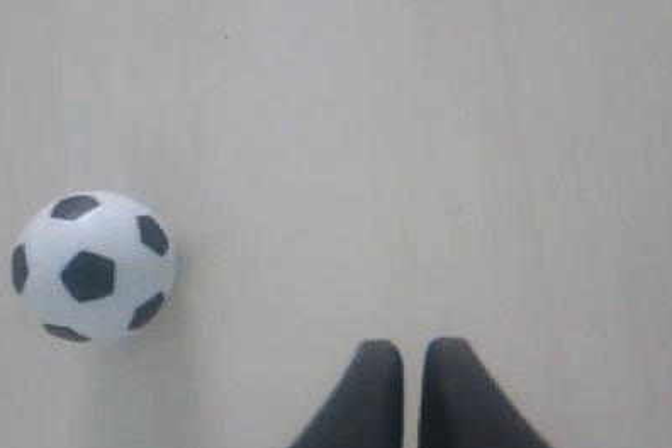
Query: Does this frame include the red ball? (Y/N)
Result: N
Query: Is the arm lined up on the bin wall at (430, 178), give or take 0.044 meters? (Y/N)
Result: Not found
